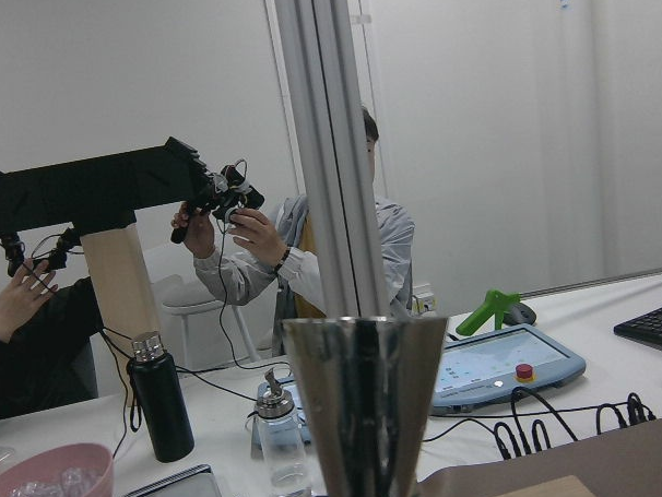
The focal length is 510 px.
camera-to-surface at <546, 150> distance: 259.1 cm
direct distance the surface at <655, 319>–the surface at <96, 162>: 117.7 cm
more distant of the surface at <450, 135> / the surface at <340, 144>: the surface at <450, 135>
depth reading for the surface at <96, 162>: 101.6 cm
